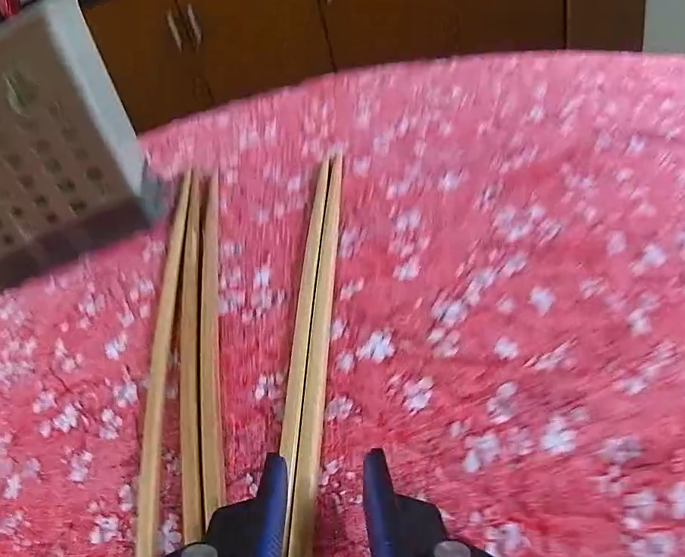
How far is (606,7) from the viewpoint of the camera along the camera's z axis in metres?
1.244

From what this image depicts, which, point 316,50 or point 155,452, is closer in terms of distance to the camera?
point 155,452

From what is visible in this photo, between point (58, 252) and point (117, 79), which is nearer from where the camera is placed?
point (58, 252)

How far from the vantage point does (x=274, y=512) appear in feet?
0.293

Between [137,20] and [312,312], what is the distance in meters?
1.325

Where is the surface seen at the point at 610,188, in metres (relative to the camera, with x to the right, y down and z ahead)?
(0.140, -0.052, 0.215)

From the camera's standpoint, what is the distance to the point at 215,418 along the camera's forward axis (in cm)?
15.2

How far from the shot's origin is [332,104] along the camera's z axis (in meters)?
0.323

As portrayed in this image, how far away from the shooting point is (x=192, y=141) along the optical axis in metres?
0.322

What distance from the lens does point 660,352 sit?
0.143m

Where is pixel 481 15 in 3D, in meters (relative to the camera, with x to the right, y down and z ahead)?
(0.436, -0.847, 1.270)

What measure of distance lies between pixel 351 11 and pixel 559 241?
129.0 centimetres

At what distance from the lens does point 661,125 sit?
0.852ft

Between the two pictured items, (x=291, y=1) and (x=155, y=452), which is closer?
(x=155, y=452)

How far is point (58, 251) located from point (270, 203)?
5.24 inches

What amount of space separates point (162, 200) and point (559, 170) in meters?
0.230

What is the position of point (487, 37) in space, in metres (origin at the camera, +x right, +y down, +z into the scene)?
(0.466, -0.797, 1.328)

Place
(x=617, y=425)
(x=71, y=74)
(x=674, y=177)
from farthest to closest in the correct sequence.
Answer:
(x=674, y=177)
(x=71, y=74)
(x=617, y=425)

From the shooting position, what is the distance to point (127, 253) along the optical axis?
0.788 ft

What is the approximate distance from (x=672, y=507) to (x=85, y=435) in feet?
0.707

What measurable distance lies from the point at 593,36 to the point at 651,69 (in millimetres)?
1349

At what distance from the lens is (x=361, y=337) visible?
0.172 m

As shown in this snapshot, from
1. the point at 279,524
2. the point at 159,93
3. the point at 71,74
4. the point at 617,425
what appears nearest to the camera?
the point at 279,524
